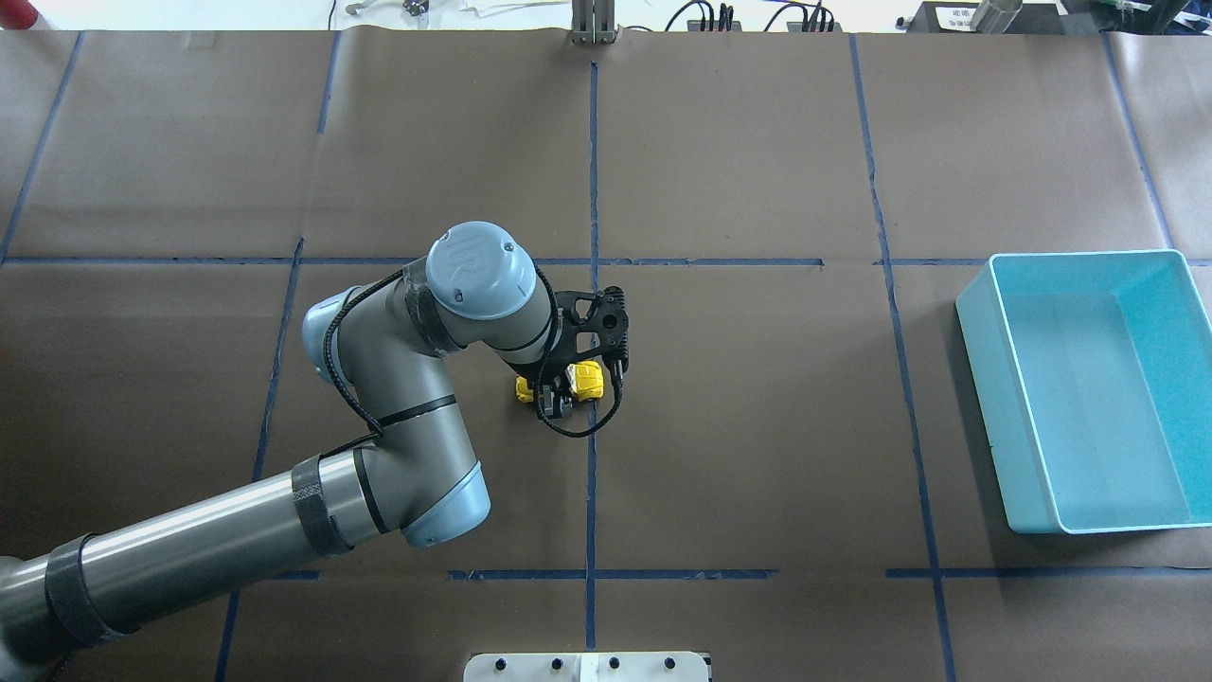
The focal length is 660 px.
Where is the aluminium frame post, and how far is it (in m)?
(593, 22), 0.990 m
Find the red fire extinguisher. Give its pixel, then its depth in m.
(14, 14), 1.141 m
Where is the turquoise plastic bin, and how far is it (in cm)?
(1092, 370), 83.9 cm
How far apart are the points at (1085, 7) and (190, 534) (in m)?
1.54
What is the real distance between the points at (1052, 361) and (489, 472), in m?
0.73
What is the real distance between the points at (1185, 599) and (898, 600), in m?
0.33
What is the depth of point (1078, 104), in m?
0.99
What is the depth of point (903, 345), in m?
0.86
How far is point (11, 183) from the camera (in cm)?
93.2
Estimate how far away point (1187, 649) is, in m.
0.74
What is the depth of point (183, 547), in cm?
48.3
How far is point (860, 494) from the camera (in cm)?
79.1
